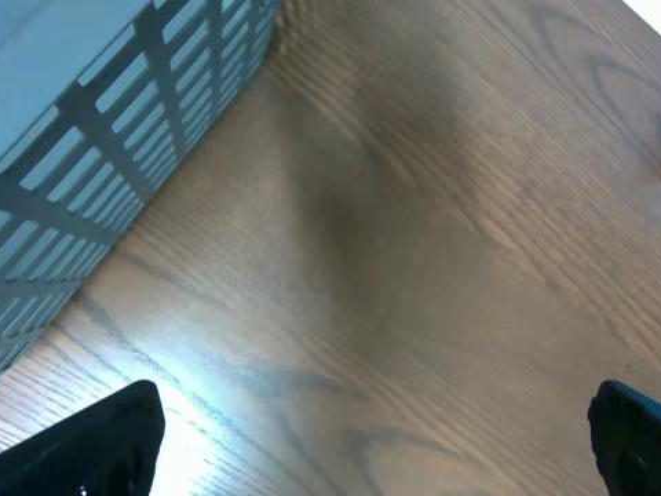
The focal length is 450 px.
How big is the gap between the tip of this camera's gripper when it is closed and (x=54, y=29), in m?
0.145

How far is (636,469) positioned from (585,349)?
0.402 meters

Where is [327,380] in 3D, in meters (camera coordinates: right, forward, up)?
(-0.002, 0.378, -0.112)

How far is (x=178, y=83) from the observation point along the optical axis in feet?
0.775

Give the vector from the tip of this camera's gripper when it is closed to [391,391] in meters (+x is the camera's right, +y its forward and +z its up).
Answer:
(0.046, 0.291, -0.091)

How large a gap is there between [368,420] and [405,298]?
0.360 feet

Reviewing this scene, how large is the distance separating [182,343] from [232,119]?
0.191 meters

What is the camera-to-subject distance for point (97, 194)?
0.789 ft

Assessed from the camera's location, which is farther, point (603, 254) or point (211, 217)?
point (603, 254)

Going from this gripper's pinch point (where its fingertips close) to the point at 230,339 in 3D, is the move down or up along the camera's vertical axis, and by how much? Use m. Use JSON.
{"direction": "down", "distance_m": 0.040}

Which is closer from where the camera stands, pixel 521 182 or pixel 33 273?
pixel 33 273

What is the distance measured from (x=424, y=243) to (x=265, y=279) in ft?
0.482

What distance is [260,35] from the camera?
30.9 cm

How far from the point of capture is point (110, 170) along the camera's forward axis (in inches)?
9.19

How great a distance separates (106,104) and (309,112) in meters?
0.243

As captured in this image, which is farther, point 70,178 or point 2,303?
point 2,303

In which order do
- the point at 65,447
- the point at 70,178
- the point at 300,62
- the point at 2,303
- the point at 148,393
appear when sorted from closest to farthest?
the point at 65,447, the point at 148,393, the point at 70,178, the point at 2,303, the point at 300,62

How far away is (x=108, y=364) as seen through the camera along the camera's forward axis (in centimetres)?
35.3

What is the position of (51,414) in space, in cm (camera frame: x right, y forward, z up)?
(-20.2, 34.3, -12.1)

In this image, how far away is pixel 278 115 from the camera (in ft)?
1.315

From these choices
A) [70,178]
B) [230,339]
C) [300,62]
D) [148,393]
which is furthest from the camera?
[300,62]

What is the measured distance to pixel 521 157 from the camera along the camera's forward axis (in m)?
0.437

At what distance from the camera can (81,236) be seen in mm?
264

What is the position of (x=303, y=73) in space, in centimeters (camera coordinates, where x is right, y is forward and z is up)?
(-2.3, 41.0, 15.8)

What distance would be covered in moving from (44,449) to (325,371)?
32.2 cm

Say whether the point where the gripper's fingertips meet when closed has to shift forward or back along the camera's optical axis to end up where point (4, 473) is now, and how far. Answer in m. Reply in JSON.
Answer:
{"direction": "back", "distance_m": 0.032}

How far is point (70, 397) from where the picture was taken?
0.346 m
